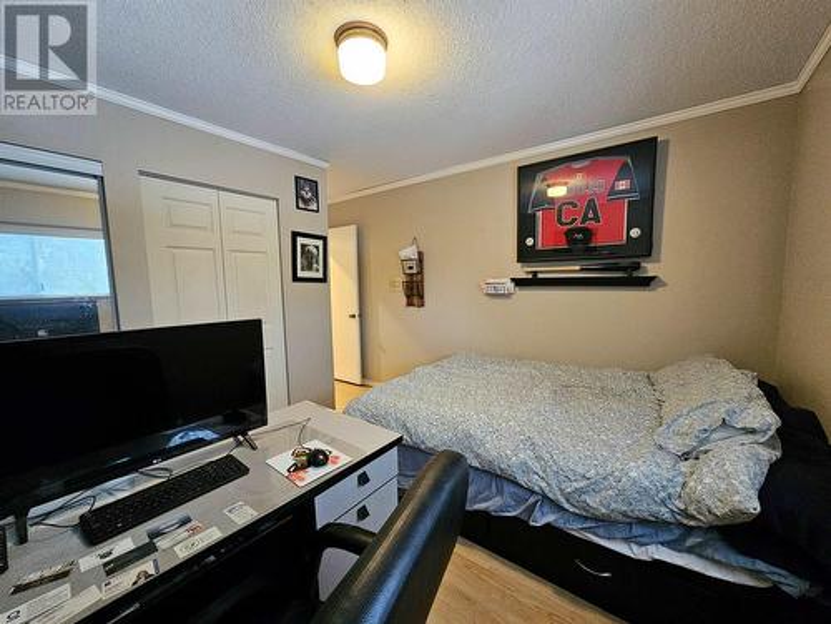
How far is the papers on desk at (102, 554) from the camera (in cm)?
81.5
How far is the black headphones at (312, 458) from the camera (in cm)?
117.7
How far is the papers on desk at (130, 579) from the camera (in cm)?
74.0
